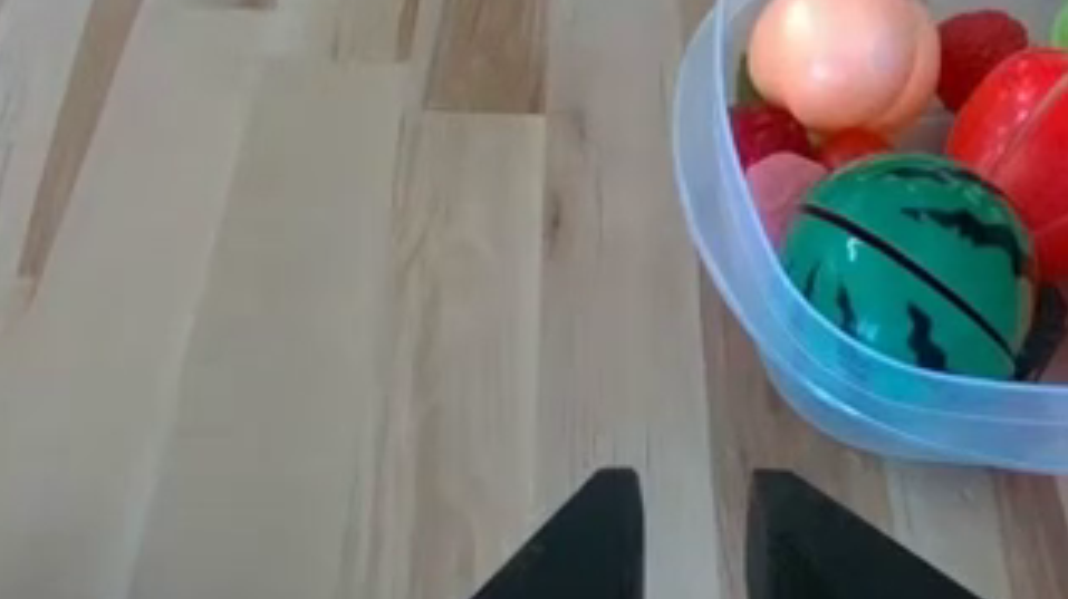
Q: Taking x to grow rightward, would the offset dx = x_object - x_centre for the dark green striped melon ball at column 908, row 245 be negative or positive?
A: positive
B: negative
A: A
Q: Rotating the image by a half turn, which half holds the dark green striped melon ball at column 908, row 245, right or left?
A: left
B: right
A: A
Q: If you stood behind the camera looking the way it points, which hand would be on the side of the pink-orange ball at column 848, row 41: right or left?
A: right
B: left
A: A
